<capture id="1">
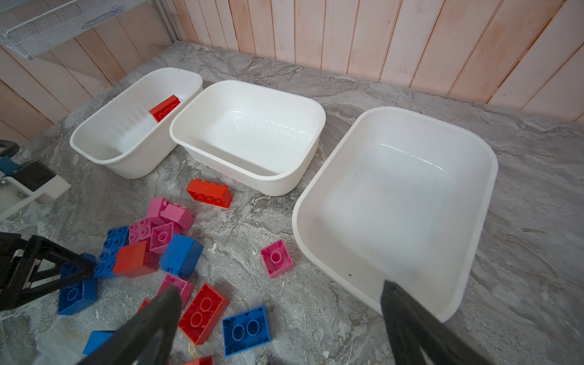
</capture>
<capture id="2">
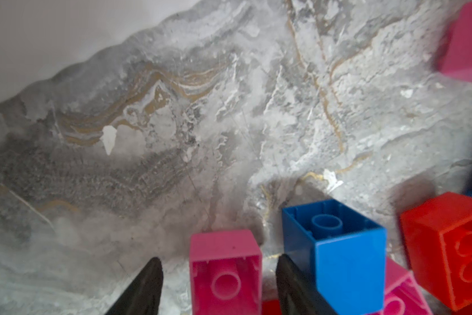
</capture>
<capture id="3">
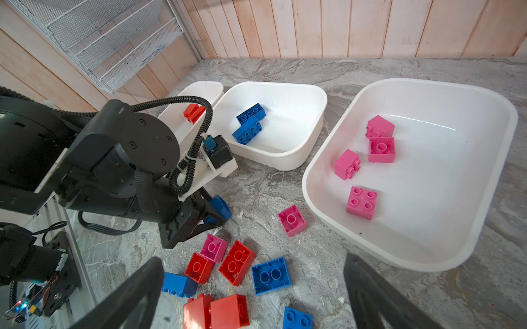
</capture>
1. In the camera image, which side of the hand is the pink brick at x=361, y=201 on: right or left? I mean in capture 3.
right
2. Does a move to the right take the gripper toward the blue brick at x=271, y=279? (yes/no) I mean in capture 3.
Yes.
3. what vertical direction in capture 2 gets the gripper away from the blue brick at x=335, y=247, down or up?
down
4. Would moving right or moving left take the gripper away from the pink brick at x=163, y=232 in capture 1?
right
